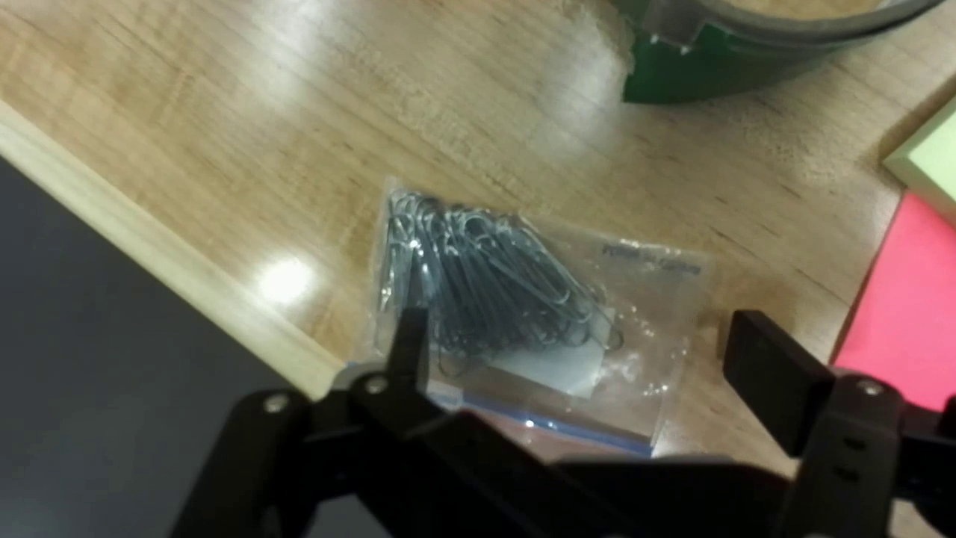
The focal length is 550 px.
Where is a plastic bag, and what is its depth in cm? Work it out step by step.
Pixel: (638, 320)
Edges: (374, 299), (681, 369)
Size in the image = sqrt((681 - 374)^2 + (369 - 299)^2) = 315 px
Physical size: about 10.4 cm
Depth = focal length * physical size / size in the image = 550 * 10.4 / 315 = 18.2 cm
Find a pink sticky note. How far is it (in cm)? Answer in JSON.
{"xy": [911, 299], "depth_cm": 15.5}
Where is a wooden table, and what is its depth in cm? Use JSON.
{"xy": [246, 134], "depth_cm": 19.2}
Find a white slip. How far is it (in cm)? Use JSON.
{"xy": [556, 370], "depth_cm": 18.0}
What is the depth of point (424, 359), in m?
0.140
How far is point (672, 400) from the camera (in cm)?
17.5
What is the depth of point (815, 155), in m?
0.155
